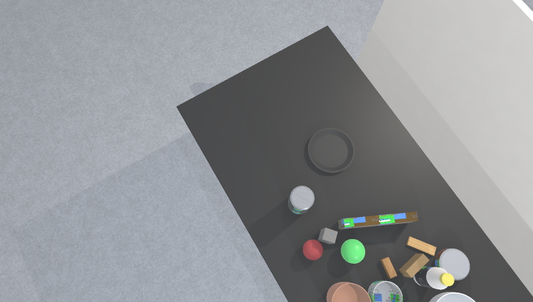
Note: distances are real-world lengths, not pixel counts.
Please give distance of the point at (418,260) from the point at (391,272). Approximately 8.0 cm
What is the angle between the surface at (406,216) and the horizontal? Approximately 0°
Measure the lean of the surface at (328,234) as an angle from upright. Approximately 90°
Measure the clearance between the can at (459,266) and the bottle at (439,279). Approximately 1.8 cm
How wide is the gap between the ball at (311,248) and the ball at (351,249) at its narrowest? Approximately 5.1 cm
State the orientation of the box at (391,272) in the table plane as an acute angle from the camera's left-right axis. Approximately 69°
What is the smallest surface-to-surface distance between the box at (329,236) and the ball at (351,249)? Approximately 2.9 cm
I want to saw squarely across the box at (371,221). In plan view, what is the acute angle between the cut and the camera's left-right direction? Approximately 85°
